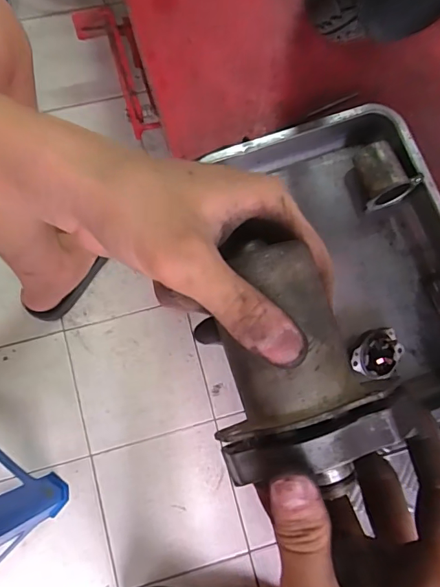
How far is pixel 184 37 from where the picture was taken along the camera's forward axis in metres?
0.660

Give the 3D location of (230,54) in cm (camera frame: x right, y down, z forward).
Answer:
(1.5, -35.3, 66.4)

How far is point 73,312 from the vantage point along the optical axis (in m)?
0.743

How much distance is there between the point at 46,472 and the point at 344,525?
605 mm

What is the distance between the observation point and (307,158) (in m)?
0.613

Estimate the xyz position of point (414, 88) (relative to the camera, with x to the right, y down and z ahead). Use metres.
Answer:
(0.299, -0.314, 0.692)

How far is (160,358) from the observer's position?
73.9 cm

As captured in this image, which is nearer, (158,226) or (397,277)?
(158,226)

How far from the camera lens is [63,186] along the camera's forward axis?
0.179 metres

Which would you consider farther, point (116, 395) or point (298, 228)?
point (116, 395)

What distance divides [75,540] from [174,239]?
2.243ft

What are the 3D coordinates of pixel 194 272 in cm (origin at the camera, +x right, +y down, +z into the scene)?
(-0.9, -0.7, 16.1)

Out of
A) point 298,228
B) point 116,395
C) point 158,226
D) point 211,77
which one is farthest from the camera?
point 116,395

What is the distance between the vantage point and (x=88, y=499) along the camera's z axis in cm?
69.0

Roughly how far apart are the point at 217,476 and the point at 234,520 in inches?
2.65

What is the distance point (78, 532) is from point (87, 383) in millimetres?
222

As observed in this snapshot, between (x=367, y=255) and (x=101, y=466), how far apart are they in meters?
0.505

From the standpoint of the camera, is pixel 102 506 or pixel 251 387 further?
pixel 102 506

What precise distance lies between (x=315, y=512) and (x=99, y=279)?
646 mm

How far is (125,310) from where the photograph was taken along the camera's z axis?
0.748 m

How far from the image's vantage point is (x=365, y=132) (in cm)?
61.9

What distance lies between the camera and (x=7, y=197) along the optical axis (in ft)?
0.672

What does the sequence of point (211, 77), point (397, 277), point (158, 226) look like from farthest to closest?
1. point (211, 77)
2. point (397, 277)
3. point (158, 226)
